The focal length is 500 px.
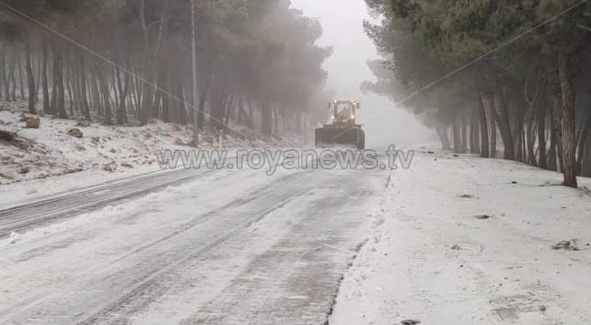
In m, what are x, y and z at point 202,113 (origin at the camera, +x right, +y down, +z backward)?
(-6.13, -3.21, -32.89)

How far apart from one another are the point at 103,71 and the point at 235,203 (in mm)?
37583

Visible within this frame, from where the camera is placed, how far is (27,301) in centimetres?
409

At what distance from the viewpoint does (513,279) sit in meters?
4.52

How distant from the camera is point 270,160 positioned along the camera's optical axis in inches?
710

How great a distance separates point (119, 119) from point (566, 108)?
24930 millimetres

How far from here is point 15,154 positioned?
14466 mm

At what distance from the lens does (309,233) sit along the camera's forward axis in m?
6.69

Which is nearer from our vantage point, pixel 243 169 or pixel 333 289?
pixel 333 289

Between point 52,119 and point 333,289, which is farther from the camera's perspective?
point 52,119

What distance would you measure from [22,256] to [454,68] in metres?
20.9

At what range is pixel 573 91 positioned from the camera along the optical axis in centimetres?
1262

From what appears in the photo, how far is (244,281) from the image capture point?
4.64 m

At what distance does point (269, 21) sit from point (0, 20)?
80.3 feet

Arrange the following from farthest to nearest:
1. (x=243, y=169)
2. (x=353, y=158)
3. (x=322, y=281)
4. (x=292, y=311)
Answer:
(x=353, y=158) → (x=243, y=169) → (x=322, y=281) → (x=292, y=311)

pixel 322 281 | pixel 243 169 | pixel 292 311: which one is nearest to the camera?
pixel 292 311

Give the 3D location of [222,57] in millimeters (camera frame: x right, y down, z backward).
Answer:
(-4703, -6725, -32084)

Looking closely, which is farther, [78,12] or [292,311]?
[78,12]

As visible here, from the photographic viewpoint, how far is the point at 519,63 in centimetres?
1733

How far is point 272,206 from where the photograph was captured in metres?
8.69

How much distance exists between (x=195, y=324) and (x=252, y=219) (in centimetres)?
394

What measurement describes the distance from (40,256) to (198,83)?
3763cm

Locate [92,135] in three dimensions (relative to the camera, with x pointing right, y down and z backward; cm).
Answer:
(-788, -105, -1940)
